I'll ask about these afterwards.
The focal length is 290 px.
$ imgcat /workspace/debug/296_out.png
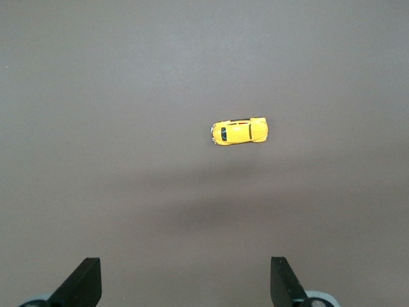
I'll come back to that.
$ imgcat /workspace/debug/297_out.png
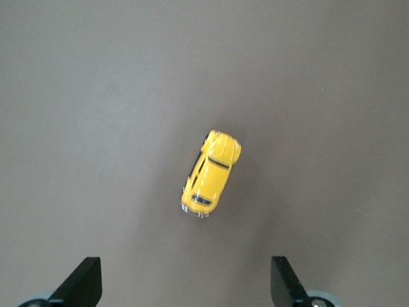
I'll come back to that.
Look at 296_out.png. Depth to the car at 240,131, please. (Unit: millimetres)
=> roughly 546 mm
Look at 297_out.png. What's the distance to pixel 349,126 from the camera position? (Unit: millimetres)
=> roughly 406 mm
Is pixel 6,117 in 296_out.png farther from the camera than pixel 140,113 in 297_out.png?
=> yes
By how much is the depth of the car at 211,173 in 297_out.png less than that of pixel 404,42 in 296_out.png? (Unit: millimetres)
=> 190 mm
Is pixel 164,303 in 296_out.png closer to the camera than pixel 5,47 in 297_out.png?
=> no
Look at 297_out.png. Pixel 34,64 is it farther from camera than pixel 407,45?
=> no
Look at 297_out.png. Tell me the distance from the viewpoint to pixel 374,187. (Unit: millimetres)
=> roughly 416 mm
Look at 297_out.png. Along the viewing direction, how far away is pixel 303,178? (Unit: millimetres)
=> roughly 402 mm
